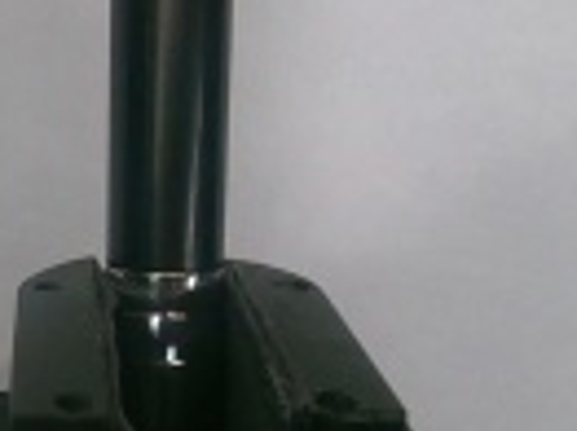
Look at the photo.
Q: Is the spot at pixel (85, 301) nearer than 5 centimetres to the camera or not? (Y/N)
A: N
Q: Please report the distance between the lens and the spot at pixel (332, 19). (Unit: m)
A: 0.148 metres
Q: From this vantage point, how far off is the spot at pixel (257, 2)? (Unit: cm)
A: 14.4 centimetres
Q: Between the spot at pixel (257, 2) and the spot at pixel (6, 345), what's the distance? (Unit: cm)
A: 6.1 centimetres
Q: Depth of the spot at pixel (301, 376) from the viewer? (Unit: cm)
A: 8.1 centimetres
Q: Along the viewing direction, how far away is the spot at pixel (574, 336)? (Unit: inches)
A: 6.2 inches
